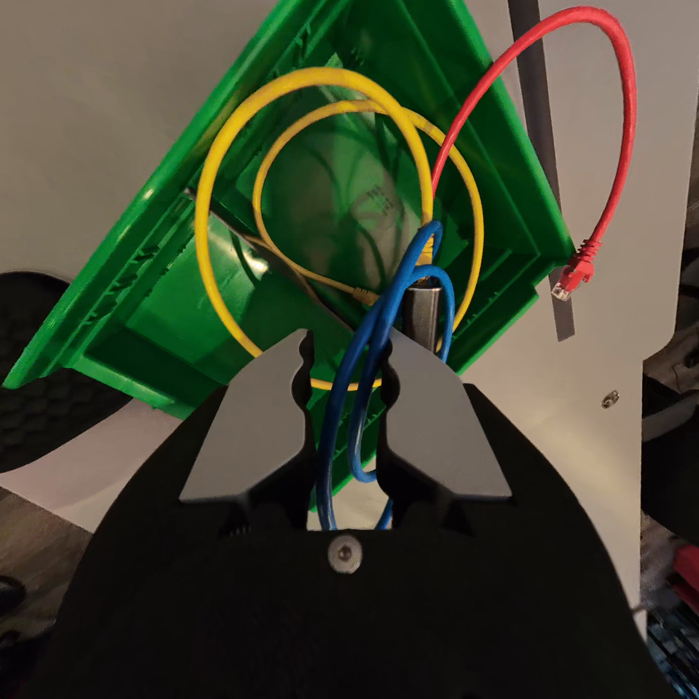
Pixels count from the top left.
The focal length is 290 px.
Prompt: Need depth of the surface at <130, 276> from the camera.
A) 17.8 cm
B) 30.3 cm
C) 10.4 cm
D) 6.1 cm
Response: A

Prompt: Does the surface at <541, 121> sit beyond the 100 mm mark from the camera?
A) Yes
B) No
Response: A

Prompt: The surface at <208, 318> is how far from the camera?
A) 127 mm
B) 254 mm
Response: B

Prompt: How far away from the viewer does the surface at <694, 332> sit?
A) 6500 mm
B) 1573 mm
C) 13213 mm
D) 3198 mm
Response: B

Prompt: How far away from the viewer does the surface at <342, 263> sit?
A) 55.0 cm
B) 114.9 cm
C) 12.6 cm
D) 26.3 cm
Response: D

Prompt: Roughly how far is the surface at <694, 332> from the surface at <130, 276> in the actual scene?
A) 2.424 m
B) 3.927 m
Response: A

